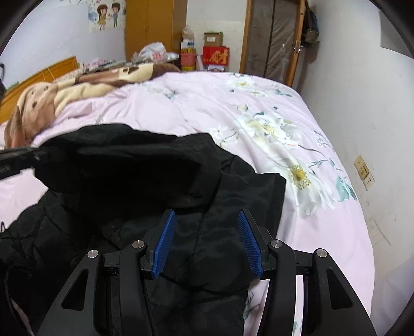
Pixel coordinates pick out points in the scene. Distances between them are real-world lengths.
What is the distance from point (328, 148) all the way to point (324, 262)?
0.39m

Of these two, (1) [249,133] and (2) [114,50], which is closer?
(1) [249,133]

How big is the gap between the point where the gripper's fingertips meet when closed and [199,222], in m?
0.06

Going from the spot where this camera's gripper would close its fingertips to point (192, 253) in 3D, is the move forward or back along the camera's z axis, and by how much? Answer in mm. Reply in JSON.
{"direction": "forward", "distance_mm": 34}

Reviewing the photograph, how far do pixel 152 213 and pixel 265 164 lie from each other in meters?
0.23

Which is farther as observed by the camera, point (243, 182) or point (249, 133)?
point (249, 133)

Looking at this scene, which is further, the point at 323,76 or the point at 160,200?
the point at 323,76

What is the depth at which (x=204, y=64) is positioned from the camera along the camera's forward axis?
1.98m

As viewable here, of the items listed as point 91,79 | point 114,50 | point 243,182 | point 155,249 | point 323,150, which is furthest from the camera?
point 114,50

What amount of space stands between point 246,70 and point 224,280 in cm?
284.3

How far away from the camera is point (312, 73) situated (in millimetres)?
1438

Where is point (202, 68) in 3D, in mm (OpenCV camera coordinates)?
(-45, -1576, 2034)

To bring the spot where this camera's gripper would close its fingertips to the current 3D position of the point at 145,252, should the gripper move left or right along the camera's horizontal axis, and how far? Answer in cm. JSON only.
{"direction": "left", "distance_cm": 3.2}

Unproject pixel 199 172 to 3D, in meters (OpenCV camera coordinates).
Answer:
(-0.008, -0.001, 0.184)

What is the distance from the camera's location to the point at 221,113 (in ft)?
1.56

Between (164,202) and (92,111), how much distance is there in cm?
65.7

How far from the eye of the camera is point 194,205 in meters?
0.19

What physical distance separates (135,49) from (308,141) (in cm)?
244.6

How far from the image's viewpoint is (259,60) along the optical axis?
2061 millimetres

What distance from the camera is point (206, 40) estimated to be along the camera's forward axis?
173.2 centimetres

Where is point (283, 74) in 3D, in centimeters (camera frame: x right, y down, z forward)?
(132.7, -169.0, 212.3)

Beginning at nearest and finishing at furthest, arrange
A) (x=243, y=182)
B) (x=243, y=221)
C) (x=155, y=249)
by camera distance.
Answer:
1. (x=155, y=249)
2. (x=243, y=221)
3. (x=243, y=182)

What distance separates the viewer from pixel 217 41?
1713 mm

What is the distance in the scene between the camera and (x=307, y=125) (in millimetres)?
403

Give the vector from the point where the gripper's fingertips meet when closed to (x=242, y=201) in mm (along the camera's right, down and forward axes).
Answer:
(44, -1, 63)

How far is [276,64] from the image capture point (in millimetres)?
2047

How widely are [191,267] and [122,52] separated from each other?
2614mm
